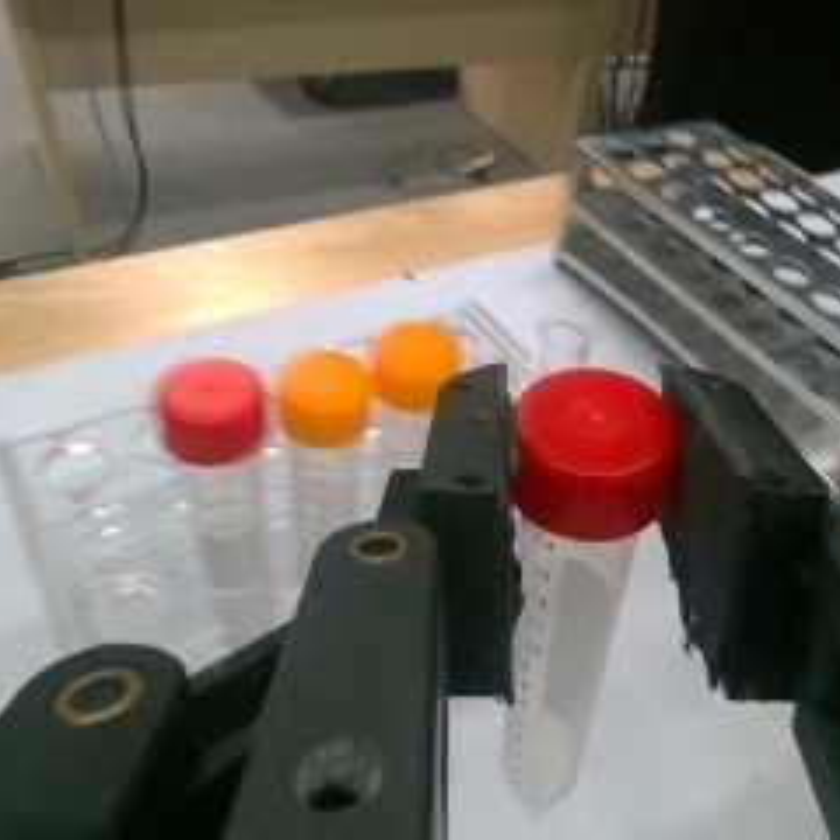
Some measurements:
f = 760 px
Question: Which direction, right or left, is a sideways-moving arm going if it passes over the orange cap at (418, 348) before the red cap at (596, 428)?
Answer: Right.

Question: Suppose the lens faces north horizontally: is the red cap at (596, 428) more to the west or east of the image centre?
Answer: East.

